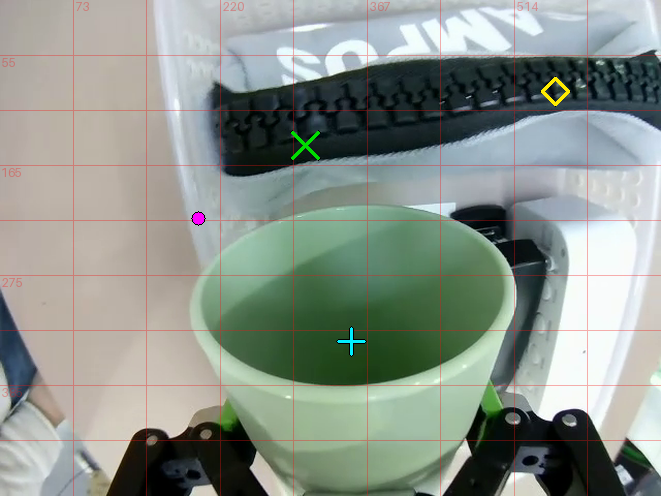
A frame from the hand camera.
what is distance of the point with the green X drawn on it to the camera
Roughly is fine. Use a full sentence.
Relative to the camera, the point with the green X drawn on it sits at a depth of 4 inches.
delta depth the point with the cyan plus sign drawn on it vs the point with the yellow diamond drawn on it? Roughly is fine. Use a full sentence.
The additional distance from the camera to the point with the cyan plus sign drawn on it, beyond the point with the yellow diamond drawn on it, is 2 inches.
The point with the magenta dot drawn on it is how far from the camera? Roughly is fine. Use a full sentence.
The depth at the point with the magenta dot drawn on it is 5 inches.
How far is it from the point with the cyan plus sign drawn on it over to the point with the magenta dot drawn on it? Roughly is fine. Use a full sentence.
distance from the point with the cyan plus sign drawn on it to the point with the magenta dot drawn on it is roughly 3 inches
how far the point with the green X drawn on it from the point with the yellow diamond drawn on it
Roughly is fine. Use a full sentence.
A string stretched from the point with the green X drawn on it to the point with the yellow diamond drawn on it would measure 3 inches.
